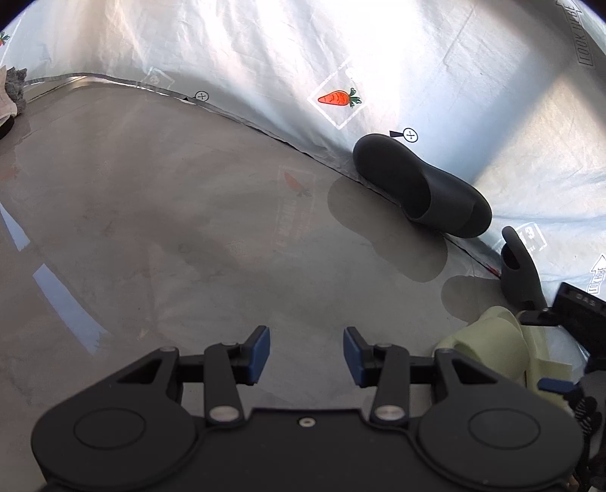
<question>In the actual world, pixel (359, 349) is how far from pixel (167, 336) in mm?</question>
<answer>168 mm</answer>
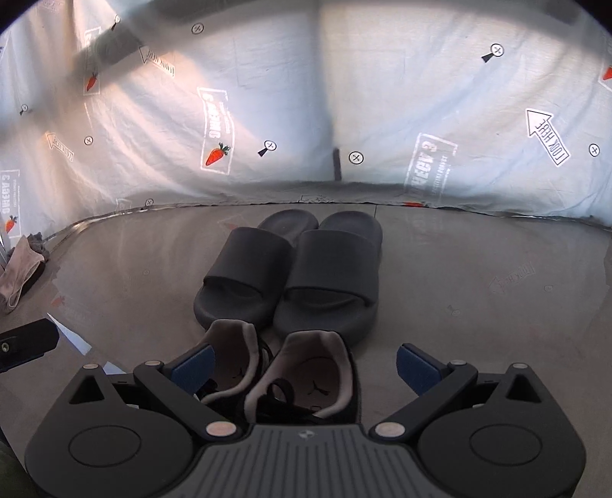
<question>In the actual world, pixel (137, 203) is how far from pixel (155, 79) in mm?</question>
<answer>374 mm</answer>
